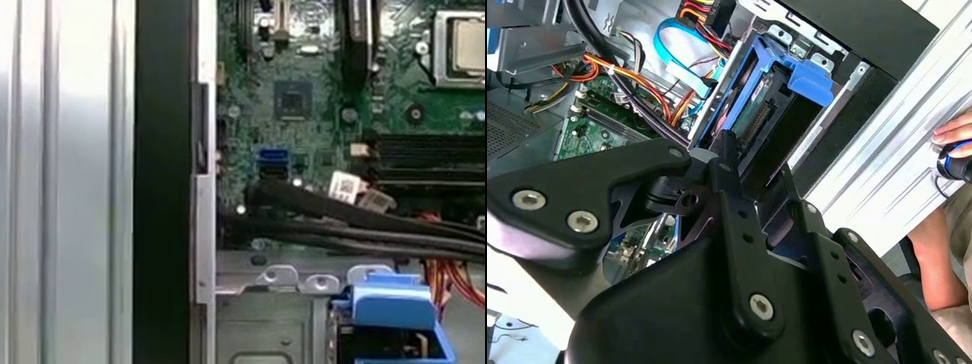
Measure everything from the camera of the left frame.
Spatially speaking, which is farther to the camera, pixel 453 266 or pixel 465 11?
pixel 465 11

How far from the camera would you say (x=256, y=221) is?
332 millimetres

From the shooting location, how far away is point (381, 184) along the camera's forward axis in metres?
0.356

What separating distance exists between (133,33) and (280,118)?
0.161m

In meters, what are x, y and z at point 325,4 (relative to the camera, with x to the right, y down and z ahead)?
(0.049, -0.101, 0.395)

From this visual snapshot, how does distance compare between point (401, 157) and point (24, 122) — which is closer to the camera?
point (401, 157)

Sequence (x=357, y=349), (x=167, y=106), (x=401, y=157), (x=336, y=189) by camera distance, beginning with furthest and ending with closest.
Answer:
(x=401, y=157)
(x=336, y=189)
(x=167, y=106)
(x=357, y=349)

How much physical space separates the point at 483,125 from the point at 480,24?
58 millimetres

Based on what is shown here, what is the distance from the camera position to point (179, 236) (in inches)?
8.91

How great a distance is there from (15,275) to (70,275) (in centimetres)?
3.1

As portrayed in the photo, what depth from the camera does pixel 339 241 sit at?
0.309 m

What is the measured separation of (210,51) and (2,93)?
0.223 m

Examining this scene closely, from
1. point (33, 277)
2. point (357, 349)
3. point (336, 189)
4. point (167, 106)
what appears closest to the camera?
point (357, 349)

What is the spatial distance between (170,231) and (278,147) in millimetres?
169

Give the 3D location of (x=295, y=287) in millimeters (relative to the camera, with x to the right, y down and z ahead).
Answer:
(19, 38, 239)

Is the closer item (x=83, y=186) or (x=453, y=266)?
(x=453, y=266)

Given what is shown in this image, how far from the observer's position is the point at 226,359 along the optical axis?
1.257 ft

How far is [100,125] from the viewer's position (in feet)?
1.370

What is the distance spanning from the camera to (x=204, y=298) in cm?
22.9

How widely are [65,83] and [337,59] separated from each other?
0.534ft

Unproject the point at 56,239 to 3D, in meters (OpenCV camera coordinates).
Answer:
(-0.109, 0.035, 0.409)

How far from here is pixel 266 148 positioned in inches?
14.96

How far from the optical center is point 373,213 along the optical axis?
30.7 cm
